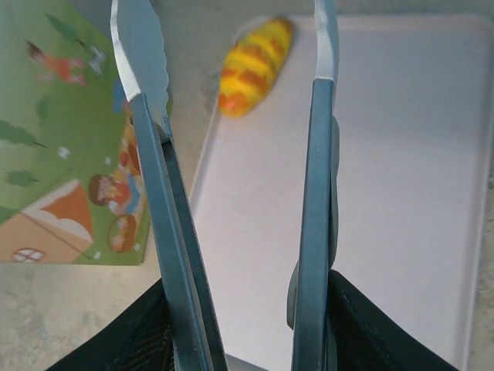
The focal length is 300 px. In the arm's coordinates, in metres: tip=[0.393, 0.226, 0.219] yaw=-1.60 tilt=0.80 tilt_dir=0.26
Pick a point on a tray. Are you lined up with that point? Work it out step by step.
Tray: pixel (414, 111)
Spot straight below the gripper: (315, 275)
Gap right in the picture: about 0.106 m
Gap up in the picture: about 0.153 m
Picture right, in the arm's axes = (cos(yaw), sin(yaw)) = (cos(-1.60), sin(-1.60)) = (-0.029, -1.000)
Picture up, in the arm's axes = (-sin(yaw), cos(yaw)) = (1.000, -0.029)
Move = gap right * picture right + gap up * picture up = 0.106 * (-0.029, -1.000) + 0.153 * (1.000, -0.029) = (0.150, -0.110) m
New position = tip + move = (0.393, 0.226) + (0.150, -0.110) = (0.543, 0.116) m
Length of the move = sqrt(0.150^2 + (-0.110)^2) = 0.186 m
Lined up (within 0.02 m)? 0.186 >= 0.02, so no
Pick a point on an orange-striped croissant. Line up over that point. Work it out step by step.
Orange-striped croissant: pixel (252, 65)
Spot straight below the gripper: (315, 275)
Gap right in the picture: about -0.047 m
Gap up in the picture: about 0.213 m
Picture right, in the arm's axes = (cos(yaw), sin(yaw)) = (cos(-1.60), sin(-1.60)) = (-0.029, -1.000)
Picture up, in the arm's axes = (-sin(yaw), cos(yaw)) = (1.000, -0.029)
Move = gap right * picture right + gap up * picture up = -0.047 * (-0.029, -1.000) + 0.213 * (1.000, -0.029) = (0.214, 0.041) m
New position = tip + move = (0.393, 0.226) + (0.214, 0.041) = (0.607, 0.267) m
Length of the move = sqrt(0.214^2 + 0.041^2) = 0.218 m
Lined up before moving (within 0.02 m)? 0.218 >= 0.02, so no
